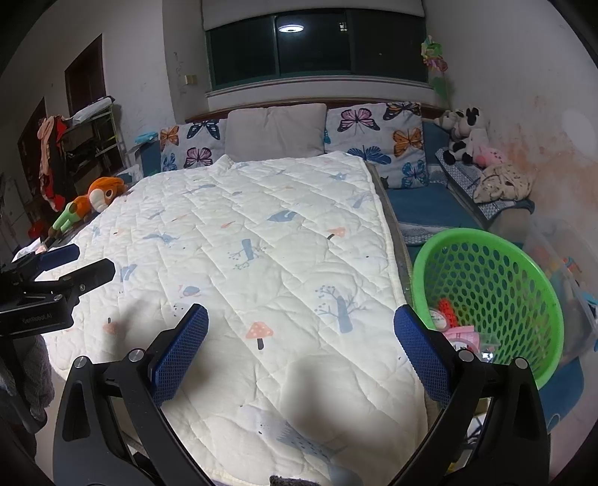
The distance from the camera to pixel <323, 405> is 0.15 m.
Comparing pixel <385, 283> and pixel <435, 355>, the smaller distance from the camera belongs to pixel <435, 355>.
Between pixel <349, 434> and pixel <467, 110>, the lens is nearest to pixel <349, 434>.
